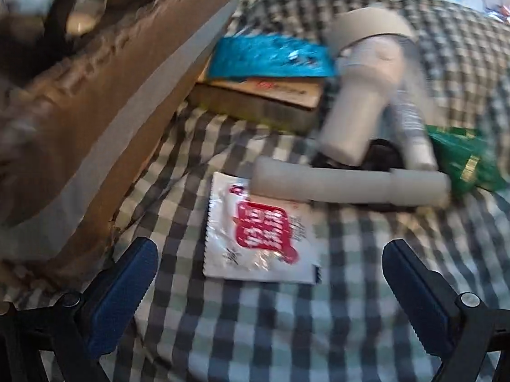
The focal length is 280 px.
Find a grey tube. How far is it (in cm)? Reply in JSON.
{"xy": [348, 185], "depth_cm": 16.8}
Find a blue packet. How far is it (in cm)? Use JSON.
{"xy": [271, 59], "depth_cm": 21.3}
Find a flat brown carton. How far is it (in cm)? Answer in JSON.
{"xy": [262, 103], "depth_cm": 19.9}
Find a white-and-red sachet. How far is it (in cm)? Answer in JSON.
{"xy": [260, 232], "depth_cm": 15.3}
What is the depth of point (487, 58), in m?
0.207
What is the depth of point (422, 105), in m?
0.203
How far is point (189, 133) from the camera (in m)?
0.201
